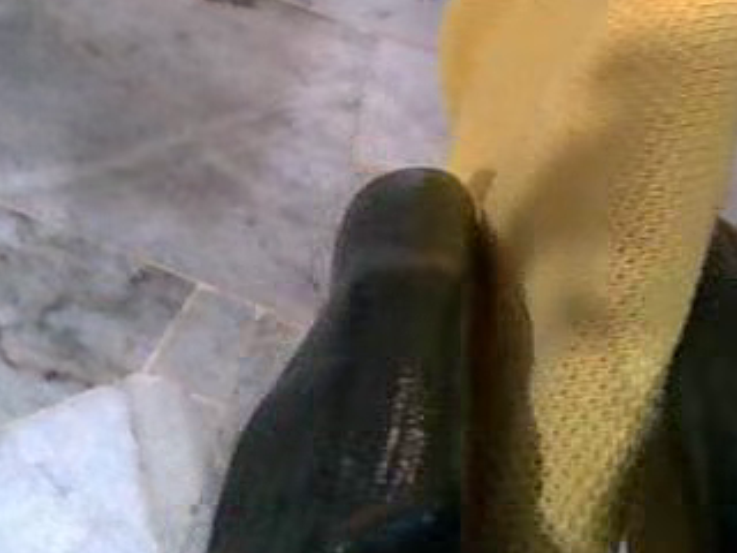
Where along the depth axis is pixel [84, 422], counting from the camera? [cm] 76.6 cm
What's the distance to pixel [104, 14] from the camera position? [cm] 89.8 cm
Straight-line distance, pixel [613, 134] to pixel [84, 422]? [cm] 74.7 cm
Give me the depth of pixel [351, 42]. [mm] 905 mm
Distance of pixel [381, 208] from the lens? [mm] 78 mm
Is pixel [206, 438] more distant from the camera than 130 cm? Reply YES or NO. NO
